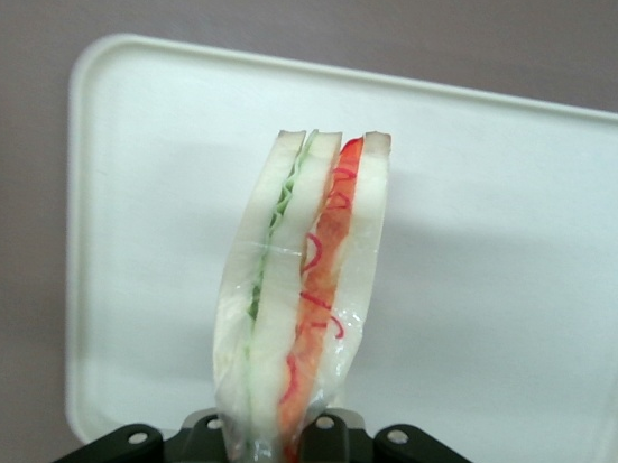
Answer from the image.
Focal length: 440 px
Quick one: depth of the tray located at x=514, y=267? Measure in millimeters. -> around 272mm
